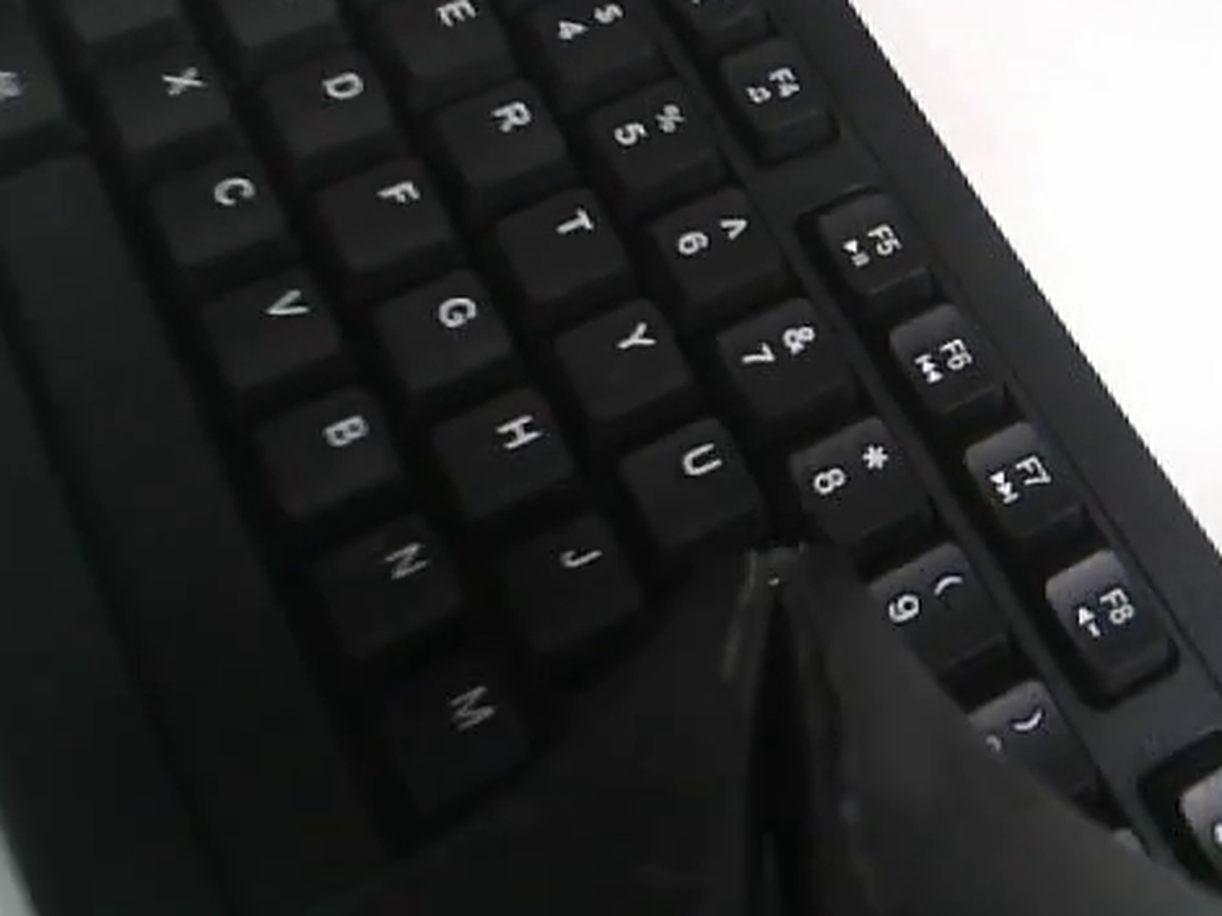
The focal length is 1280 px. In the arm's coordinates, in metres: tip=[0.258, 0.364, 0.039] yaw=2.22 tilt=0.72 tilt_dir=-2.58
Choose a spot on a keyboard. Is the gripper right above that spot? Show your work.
Keyboard: at (455, 240)
Where the gripper would land: (741, 733)
Error right in the picture ≈ -0.039 m
Error up in the picture ≈ 0.062 m
Picture right, in the arm's axes = (cos(yaw), sin(yaw)) = (cos(2.22), sin(2.22)) = (-0.605, 0.797)
Picture up, in the arm's axes = (-sin(yaw), cos(yaw)) = (-0.797, -0.605)
Move = error right * picture right + error up * picture up = -0.039 * (-0.605, 0.797) + 0.062 * (-0.797, -0.605) = (-0.026, -0.069) m
Goal = tip + move = (0.258, 0.364) + (-0.026, -0.069) = (0.232, 0.295) m
Distance to move = sqrt((-0.026)^2 + (-0.069)^2) = 0.074 m
Lined up (within 0.02 m)? 0.074 >= 0.02, so no
